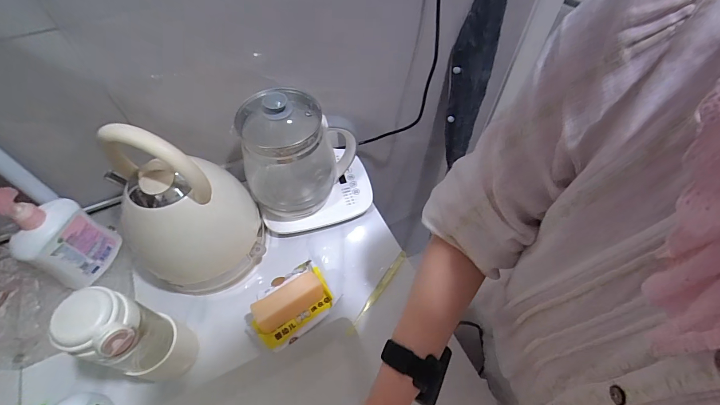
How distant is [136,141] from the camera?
388 mm

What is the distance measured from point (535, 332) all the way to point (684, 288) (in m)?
0.147

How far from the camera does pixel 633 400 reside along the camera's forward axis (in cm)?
24.1

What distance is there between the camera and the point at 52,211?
485 mm

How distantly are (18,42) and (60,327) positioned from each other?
1.067 feet

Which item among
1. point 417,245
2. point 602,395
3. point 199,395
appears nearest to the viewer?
point 602,395

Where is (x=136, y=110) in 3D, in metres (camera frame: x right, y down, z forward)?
(-0.335, -0.138, 0.515)

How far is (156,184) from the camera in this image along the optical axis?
439mm

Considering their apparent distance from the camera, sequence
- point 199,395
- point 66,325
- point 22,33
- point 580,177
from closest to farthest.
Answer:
point 580,177
point 66,325
point 22,33
point 199,395

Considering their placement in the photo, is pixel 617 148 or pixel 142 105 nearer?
pixel 617 148

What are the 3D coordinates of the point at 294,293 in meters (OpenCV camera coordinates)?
(-0.097, 0.135, 0.509)

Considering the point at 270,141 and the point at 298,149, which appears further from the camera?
the point at 270,141

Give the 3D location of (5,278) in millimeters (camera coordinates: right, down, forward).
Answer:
(-558, 120, 542)

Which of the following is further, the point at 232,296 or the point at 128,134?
the point at 232,296

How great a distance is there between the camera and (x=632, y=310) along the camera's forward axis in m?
0.228

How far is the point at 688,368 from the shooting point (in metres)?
0.198

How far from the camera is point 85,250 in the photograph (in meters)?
0.519

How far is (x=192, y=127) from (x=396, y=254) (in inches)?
16.33

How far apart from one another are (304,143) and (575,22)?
34.7cm

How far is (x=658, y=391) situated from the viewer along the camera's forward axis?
0.220 m

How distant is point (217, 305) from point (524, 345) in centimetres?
44.8

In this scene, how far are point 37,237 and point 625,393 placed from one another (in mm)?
666

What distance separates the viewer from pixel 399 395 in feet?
1.173
